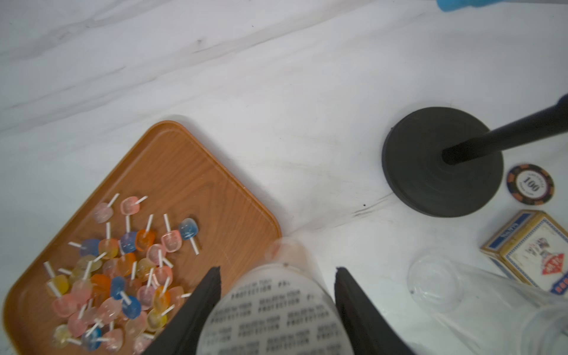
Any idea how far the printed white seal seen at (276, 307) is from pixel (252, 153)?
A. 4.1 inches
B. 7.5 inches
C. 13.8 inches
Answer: B.
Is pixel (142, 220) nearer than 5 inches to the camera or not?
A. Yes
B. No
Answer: B.
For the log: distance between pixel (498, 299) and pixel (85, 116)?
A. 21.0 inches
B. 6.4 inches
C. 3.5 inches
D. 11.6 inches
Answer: A.
